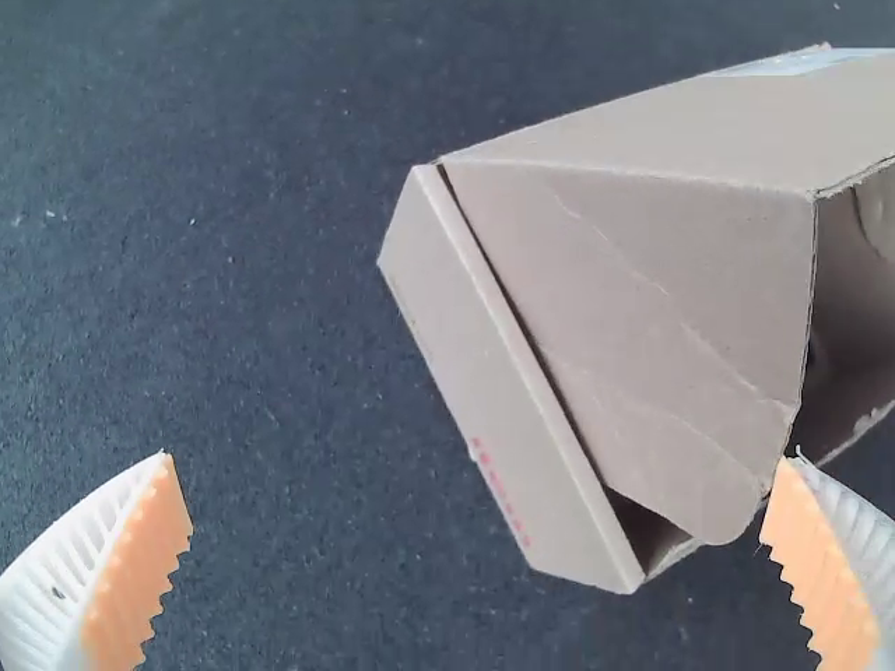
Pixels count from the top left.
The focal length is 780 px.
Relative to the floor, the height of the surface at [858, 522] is 7 inches.
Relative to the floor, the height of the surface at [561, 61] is 0 inches.
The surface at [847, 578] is 7 inches above the floor.
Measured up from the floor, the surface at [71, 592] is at 7 inches.
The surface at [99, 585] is 6 inches above the floor.
